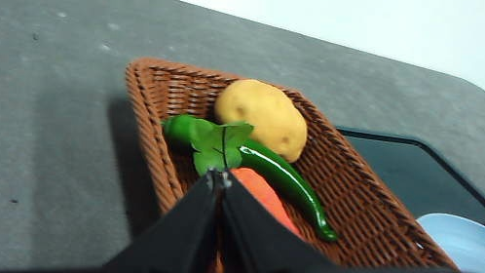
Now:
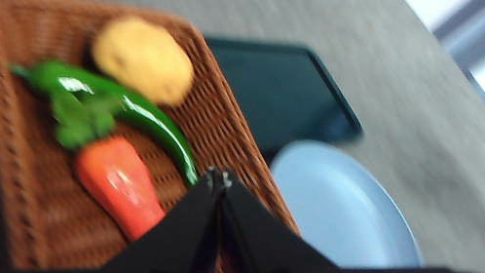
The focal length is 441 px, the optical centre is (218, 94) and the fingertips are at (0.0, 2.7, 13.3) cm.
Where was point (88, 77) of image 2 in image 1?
[213, 123]
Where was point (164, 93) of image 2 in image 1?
[282, 143]
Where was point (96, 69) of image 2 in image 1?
[220, 122]
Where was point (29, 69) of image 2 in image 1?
[164, 118]
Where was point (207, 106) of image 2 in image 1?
[327, 158]
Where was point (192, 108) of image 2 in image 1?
[311, 160]
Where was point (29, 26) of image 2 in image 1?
[163, 87]
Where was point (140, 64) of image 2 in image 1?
[259, 111]
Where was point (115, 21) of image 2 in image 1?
[233, 82]
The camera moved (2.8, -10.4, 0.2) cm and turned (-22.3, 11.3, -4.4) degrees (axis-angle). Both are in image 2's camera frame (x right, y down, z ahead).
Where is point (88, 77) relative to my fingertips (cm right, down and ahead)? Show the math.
In image 1: (213, 123)
Lens distortion: small
Corrected for the turn = (213, 123) rotated by (22.3, -11.3, 4.4) degrees = (126, -60)
Shift in y = -60 − 77 = -137 px
Pixels from centre = -60 − 94 = -154 px
Depth = (focal length × move down − pixels from centre × move ahead) ÷ shift = (441 × (-10.4) − (-154) × 0.2) ÷ (-137) = (-4586.4 − (-30.8)) ÷ (-137) = -4555.6 ÷ (-137) = 33.3 cm
Right of the camera = (x − centre x) × depth ÷ focal length = (88 − 218) × 33.3 ÷ 441 = -9.8 cm
Down from the camera = (y − centre y) × depth ÷ focal length = (77 − 94) × 33.3 ÷ 441 = -1.3 cm
From the fingertips = (right, down, depth) − fingertips = (-9.8, -1.3, 33.3) − (0.0, 2.7, 13.3) = (-9.8, -4.0, 20.0) cm
If I closed now, would that point be between the fingertips? no
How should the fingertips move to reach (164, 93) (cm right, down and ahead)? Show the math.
In image 1: (282, 143)
Lens distortion: small
Corrected for the turn = (282, 143) rotated by (22.3, -11.3, 4.4) degrees = (197, -31)
Shift in y = -31 − 93 = -124 px
Pixels from centre = -31 − 94 = -125 px
Depth = (focal length × move down − pixels from centre × move ahead) ÷ shift = (441 × (-10.4) − (-125) × 0.2) ÷ (-124) = (-4586.4 − (-25)) ÷ (-124) = -4561.4 ÷ (-124) = 36.8 cm
Right of the camera = (x − centre x) × depth ÷ focal length = (164 − 218) × 36.8 ÷ 441 = -4.5 cm
Down from the camera = (y − centre y) × depth ÷ focal length = (93 − 94) × 36.8 ÷ 441 = -0.1 cm
From the fingertips = (right, down, depth) − fingertips = (-4.5, -0.1, 36.8) − (0.0, 2.7, 13.3) = (-4.5, -2.8, 23.5) cm
If I closed now, would that point be between the fingertips? no
